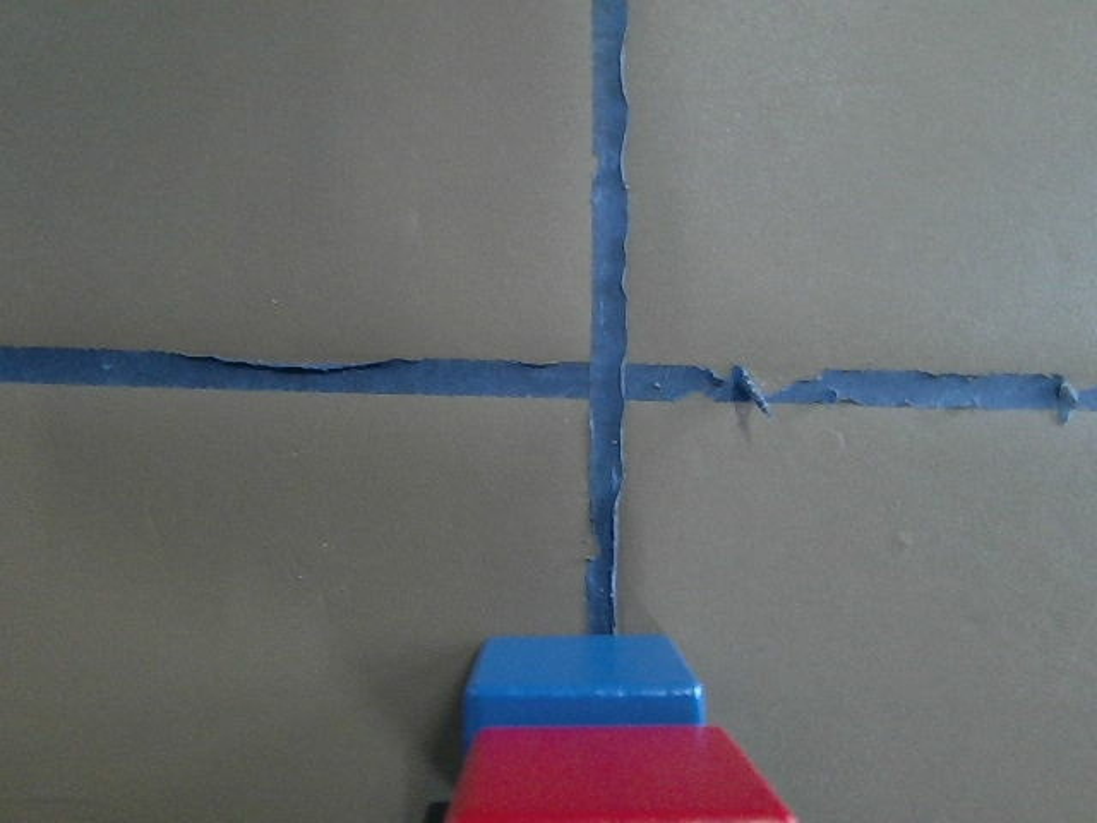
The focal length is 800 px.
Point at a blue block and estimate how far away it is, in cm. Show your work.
Position in the image: (585, 678)
Opposite edges: (465, 693), (690, 672)
Span in pixels = √((690 - 465)² + (693 - 672)²) = 226 px
Actual span ≈ 4.9 cm
Distance from the camera = focal length × actual span / span in pixels = 800 × 4.9 / 226 = 17.3 cm
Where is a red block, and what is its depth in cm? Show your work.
Position in the image: (573, 772)
Opposite edges: (463, 774), (760, 774)
Span in pixels = 760 - 463 = 297 px
Actual span ≈ 5.0 cm
Distance from the camera = focal length × actual span / span in pixels = 800 × 5.0 / 297 = 13.5 cm
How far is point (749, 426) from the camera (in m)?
0.216
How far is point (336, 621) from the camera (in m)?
0.211
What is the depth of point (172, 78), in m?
0.219
